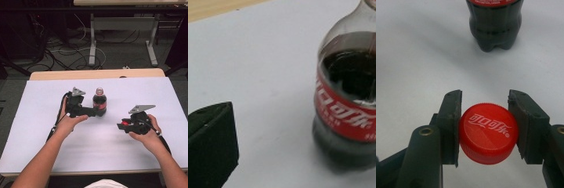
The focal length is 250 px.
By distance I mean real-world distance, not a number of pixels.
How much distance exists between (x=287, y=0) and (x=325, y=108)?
9.87 inches

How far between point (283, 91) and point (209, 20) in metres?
0.144

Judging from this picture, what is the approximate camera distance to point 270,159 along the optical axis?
0.689 feet

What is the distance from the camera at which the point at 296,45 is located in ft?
0.968

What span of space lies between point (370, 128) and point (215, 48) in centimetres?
21.7

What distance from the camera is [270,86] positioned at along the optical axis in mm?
260

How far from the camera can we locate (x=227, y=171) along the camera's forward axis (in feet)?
0.298

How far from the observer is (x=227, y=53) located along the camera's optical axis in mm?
294

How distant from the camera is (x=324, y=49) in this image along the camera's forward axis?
132 millimetres

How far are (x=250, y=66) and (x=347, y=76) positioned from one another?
0.172m

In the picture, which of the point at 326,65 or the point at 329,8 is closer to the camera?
the point at 326,65

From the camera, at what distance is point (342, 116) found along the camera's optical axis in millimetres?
133

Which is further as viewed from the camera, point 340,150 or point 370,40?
point 340,150

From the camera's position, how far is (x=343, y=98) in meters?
0.124

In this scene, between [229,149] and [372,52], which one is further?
[372,52]

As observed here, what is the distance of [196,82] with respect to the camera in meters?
0.270

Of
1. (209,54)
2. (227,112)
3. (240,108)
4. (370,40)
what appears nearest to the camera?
(227,112)

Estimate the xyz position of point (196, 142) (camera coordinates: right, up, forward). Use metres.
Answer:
(-0.023, -0.014, 0.076)

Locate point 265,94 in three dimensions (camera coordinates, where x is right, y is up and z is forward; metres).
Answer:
(-0.014, 0.000, 0.254)

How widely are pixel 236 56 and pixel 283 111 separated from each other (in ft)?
0.297

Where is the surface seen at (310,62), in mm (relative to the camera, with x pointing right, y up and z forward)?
(32, 34, 277)

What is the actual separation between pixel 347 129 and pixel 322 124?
0.023 meters

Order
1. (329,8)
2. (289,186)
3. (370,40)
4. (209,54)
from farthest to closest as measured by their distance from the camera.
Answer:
1. (329,8)
2. (209,54)
3. (289,186)
4. (370,40)
